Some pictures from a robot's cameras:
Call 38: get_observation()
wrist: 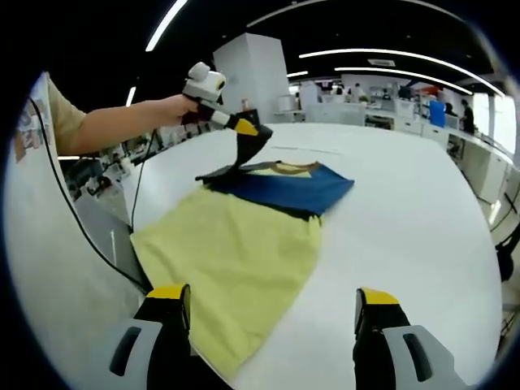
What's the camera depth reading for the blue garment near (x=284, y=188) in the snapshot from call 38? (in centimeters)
roughly 34 centimetres
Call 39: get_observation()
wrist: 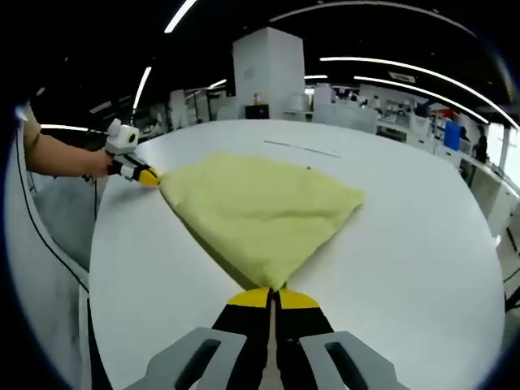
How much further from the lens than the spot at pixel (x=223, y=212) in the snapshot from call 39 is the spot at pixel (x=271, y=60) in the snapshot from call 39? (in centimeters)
roughly 193 centimetres
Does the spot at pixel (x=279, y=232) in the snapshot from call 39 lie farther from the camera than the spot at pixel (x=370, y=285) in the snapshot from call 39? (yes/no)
yes
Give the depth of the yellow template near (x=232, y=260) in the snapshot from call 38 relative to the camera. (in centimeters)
roughly 22 centimetres
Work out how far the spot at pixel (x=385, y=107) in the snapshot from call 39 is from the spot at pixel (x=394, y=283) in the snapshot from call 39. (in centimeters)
roughly 661 centimetres
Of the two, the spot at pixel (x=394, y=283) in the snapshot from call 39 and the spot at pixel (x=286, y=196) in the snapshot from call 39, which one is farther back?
the spot at pixel (x=286, y=196) in the snapshot from call 39
